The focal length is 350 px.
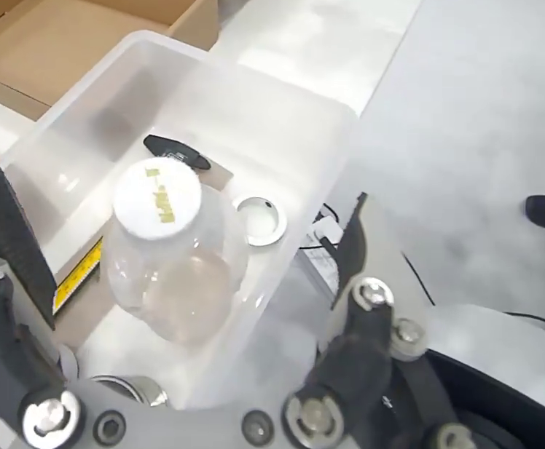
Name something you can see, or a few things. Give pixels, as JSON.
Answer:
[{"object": "white cap", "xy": [156, 202]}, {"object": "white ring", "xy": [261, 220]}, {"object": "clear plastic bin", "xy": [259, 83]}]

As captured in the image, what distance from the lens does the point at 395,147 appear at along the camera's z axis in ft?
4.259

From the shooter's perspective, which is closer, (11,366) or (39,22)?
(11,366)

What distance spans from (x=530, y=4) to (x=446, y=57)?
2.087ft

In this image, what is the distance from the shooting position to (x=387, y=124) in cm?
134.3

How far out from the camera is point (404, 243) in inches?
44.92

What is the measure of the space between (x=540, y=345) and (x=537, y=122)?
1010 mm

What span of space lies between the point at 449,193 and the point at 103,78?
119.4 cm

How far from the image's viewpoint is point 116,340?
10.03 inches

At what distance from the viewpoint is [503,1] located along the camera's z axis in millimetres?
1709

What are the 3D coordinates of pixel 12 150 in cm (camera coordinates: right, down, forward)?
(-17.6, -4.9, 20.3)

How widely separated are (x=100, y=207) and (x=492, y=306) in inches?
43.21

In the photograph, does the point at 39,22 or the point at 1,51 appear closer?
the point at 1,51

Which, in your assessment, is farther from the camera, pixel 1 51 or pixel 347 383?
pixel 1 51

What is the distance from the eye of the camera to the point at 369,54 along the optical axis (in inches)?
15.94

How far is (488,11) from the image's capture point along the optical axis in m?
1.666

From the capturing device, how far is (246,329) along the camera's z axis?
179mm

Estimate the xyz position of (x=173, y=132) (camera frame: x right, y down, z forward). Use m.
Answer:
(-0.099, -0.093, 0.335)
